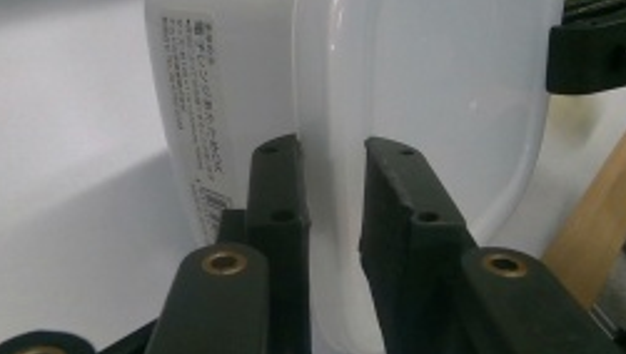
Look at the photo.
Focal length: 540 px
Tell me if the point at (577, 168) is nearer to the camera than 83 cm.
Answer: yes
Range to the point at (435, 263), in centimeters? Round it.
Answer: 8 cm
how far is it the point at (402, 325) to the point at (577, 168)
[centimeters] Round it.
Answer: 30 cm
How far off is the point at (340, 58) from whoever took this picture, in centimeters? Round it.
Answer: 11 cm
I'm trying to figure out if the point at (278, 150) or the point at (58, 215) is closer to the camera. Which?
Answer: the point at (278, 150)
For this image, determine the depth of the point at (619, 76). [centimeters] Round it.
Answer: 18 cm
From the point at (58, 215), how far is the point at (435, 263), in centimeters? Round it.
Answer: 12 cm
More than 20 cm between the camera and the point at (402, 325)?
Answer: no
